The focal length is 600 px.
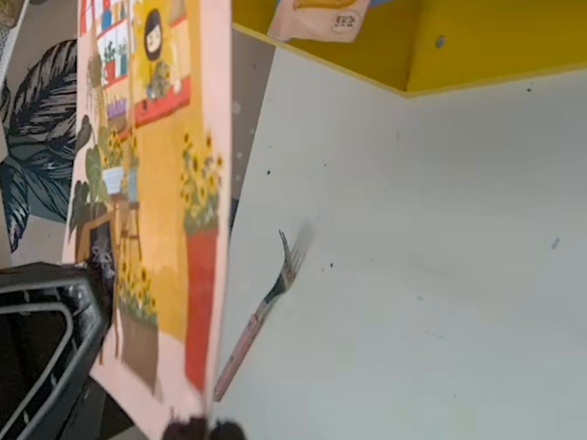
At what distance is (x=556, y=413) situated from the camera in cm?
37.6

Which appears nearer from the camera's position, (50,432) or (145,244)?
(145,244)

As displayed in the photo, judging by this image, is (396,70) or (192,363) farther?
(396,70)

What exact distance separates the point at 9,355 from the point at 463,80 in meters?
0.370

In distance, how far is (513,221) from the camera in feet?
1.372

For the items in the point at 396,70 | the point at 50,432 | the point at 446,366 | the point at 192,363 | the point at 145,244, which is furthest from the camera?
the point at 396,70

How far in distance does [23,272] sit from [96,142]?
5.5cm

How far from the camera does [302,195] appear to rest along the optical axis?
2.085 feet

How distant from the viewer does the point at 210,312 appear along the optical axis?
0.324 ft

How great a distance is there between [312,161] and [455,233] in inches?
8.26

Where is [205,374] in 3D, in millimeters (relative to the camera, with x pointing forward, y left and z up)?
(100, 15, -22)

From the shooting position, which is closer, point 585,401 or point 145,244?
point 145,244

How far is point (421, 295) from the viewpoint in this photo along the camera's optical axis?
1.554 ft

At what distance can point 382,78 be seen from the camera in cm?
49.7

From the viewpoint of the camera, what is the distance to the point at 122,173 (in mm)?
151

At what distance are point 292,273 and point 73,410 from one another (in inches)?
17.14

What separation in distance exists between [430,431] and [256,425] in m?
0.228

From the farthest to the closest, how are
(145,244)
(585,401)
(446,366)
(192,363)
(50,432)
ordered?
1. (446,366)
2. (585,401)
3. (50,432)
4. (145,244)
5. (192,363)

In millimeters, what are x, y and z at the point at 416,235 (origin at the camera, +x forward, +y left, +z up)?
(488, -90, -6)

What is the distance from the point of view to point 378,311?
20.04 inches

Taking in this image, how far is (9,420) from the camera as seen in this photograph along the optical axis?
0.608 feet

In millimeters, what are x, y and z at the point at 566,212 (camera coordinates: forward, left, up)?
(388, -157, 9)

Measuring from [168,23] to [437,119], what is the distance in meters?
0.402
